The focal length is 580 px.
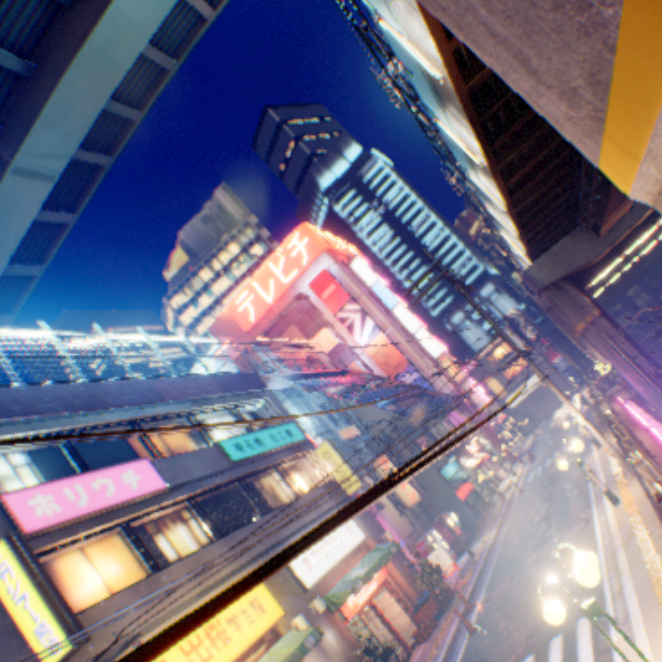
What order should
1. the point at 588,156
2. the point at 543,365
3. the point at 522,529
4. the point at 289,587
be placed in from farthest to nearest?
the point at 543,365 > the point at 522,529 > the point at 289,587 > the point at 588,156

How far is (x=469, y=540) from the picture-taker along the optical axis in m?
31.8

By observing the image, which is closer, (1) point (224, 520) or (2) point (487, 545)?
(1) point (224, 520)

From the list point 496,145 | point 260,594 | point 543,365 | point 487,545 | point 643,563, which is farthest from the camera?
point 543,365

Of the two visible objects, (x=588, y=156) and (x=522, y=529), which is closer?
(x=588, y=156)

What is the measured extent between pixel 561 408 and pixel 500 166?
59.1 metres

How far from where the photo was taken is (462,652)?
52.2 ft

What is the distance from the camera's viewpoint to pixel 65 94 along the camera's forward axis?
74.3ft

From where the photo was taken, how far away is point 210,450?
1954cm

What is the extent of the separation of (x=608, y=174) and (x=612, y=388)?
41254mm

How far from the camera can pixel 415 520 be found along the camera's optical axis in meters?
31.6

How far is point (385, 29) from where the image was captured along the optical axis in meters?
11.3

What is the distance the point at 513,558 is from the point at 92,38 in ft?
79.4

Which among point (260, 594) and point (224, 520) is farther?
point (224, 520)

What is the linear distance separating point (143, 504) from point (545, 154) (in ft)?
50.9

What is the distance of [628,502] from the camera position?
15341mm

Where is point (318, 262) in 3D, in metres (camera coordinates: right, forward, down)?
(-0.99, 61.94, -6.97)

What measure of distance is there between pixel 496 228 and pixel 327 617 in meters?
21.5

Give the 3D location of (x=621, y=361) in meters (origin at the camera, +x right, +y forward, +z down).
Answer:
(15.76, 29.83, 1.73)

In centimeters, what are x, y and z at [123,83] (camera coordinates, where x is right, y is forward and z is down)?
(-857, 2602, -1028)

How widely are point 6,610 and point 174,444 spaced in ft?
28.4

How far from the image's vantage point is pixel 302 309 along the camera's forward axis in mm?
62469

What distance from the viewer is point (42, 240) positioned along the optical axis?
29675 millimetres
